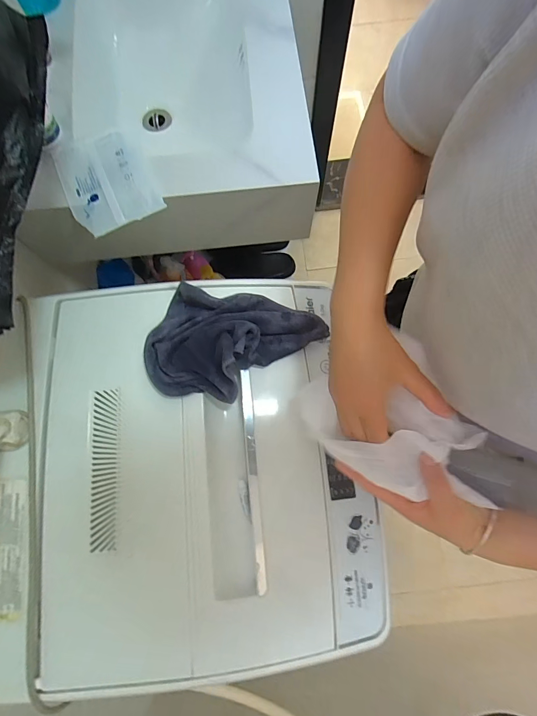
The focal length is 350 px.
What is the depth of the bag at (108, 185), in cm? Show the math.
Opposite edges: (59, 140), (102, 236)
Physical span: about 16.1 cm
Apparent span = sqrt((102 - 59)^2 + (236 - 140)^2) = 105 px
Distance from the camera = focal length * physical span / apparent span = 350 * 16.1 / 105 = 53.7 cm
